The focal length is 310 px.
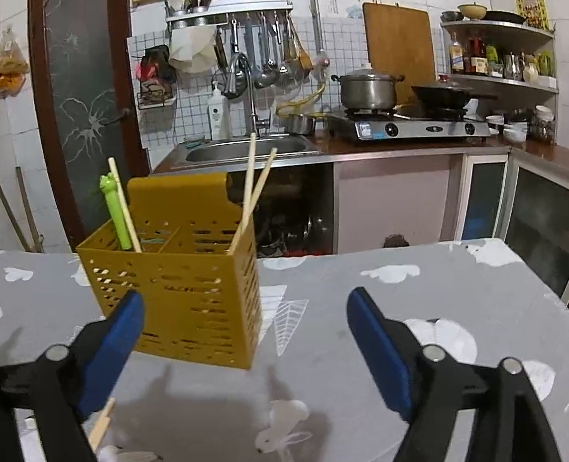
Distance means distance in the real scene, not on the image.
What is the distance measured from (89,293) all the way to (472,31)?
202.0 cm

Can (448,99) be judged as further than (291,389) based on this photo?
Yes

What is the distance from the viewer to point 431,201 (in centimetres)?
120.8

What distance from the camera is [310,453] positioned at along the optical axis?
0.618ft

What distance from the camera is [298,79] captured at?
1.342 meters

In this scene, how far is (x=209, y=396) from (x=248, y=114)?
1.359 meters

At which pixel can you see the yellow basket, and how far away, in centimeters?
(183, 279), 22.7 centimeters

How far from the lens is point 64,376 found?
57 millimetres

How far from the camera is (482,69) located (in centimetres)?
127.2

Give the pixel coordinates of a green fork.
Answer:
(116, 212)

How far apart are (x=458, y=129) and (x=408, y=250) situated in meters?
0.988

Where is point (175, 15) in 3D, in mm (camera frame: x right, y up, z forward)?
(-466, 975, 1071)

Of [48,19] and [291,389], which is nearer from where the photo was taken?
[291,389]

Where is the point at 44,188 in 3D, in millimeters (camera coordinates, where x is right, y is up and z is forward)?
(-1397, 226, 1383)

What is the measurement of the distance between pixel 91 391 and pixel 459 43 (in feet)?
6.664

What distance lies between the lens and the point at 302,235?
143.7cm

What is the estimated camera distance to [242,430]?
20.8 centimetres

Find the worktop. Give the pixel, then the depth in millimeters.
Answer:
(417, 279), 367 millimeters

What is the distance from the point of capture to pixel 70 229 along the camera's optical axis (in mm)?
1525

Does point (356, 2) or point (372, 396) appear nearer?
point (372, 396)
